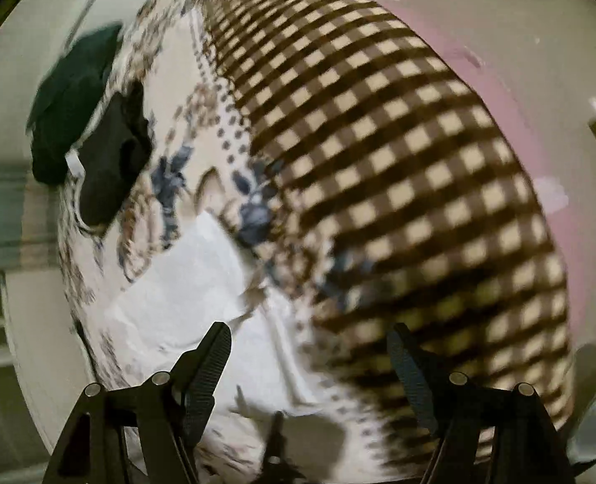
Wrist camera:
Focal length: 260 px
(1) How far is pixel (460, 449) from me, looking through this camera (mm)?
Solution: 31
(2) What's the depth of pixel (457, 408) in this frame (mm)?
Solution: 44
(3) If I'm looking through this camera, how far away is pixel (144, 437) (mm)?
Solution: 37
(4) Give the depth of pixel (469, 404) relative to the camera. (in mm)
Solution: 44
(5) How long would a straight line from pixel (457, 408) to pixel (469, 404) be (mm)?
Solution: 4
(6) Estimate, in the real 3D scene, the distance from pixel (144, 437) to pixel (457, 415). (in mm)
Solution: 73
